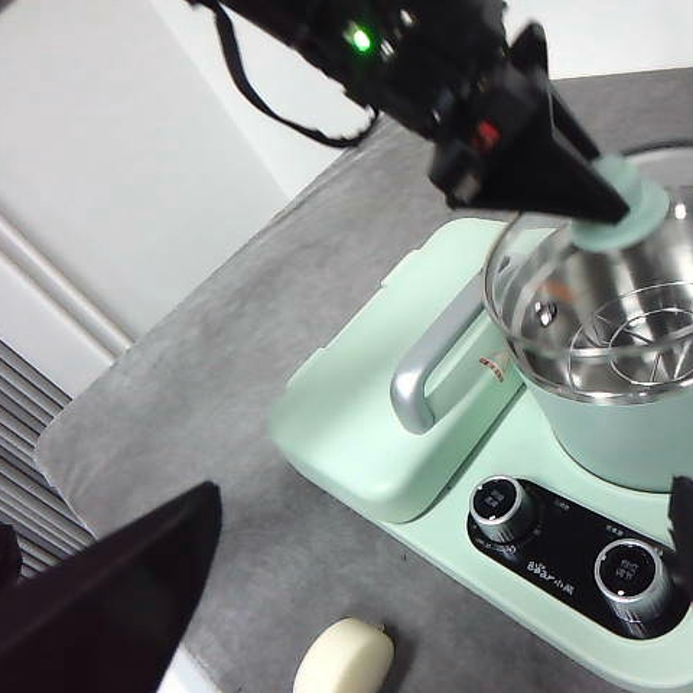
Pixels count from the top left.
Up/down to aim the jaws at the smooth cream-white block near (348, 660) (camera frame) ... Down.
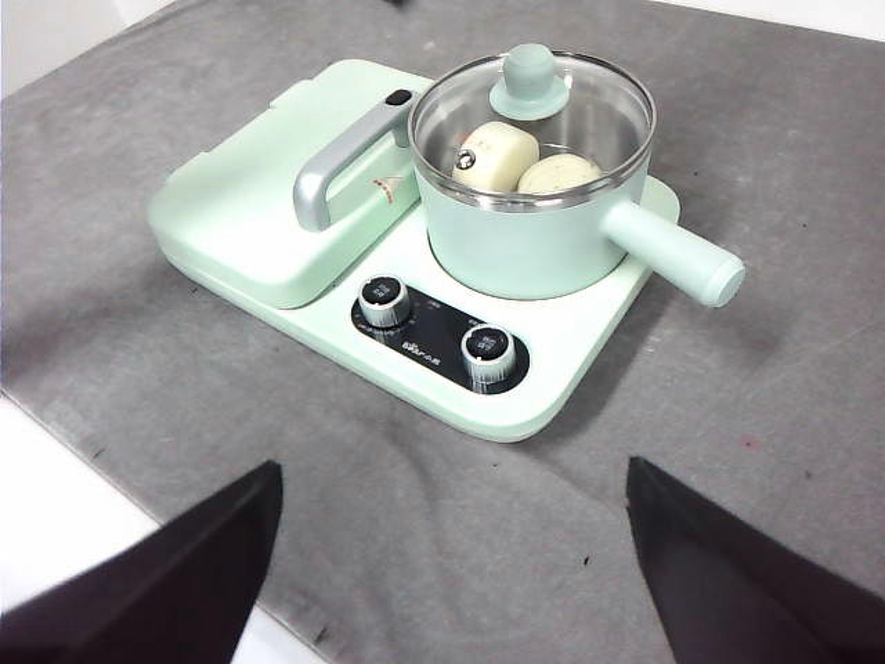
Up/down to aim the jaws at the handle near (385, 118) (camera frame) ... Up.
